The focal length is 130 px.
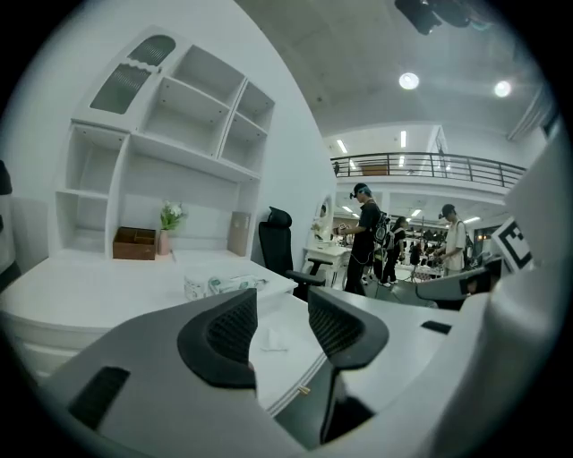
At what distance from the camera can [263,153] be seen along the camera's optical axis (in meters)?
0.77

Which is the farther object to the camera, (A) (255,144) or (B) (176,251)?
(A) (255,144)

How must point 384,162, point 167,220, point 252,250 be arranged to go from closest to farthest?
point 167,220
point 252,250
point 384,162

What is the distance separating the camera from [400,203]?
3.60 m

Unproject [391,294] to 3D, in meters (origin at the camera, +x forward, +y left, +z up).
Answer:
(2.074, -2.060, -1.335)

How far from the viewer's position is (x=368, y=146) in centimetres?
391.2

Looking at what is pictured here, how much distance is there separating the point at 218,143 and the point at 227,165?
120 millimetres

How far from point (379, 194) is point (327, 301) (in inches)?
178.15

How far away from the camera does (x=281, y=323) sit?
1.504 feet

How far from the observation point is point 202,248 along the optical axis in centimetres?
76.9

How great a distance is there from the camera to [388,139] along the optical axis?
3.41m

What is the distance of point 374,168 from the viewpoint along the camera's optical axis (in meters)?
3.68

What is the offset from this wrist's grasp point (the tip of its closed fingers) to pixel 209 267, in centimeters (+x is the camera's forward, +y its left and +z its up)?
(43.7, 35.1, -13.3)

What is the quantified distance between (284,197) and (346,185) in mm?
3470

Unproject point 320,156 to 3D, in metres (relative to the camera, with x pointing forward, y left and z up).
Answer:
(1.864, -0.524, 1.065)

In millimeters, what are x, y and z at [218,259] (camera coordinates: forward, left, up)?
(674, 363, -180)

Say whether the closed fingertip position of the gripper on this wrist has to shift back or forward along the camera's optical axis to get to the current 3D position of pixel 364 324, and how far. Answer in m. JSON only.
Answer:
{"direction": "back", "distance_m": 0.055}

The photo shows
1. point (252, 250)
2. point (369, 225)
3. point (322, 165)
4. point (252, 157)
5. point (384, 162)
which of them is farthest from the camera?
point (384, 162)

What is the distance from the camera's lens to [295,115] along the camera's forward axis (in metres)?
1.29

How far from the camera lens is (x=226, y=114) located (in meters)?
0.57

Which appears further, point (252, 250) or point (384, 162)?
point (384, 162)

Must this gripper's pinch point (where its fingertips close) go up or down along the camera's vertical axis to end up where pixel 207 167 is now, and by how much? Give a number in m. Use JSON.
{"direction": "up", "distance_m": 0.378}

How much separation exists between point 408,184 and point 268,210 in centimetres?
417.5

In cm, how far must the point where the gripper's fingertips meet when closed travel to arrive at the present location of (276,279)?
50.8

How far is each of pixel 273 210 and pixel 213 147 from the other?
2.067ft

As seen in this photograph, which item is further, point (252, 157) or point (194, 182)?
point (252, 157)

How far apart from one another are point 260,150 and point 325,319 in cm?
92.2
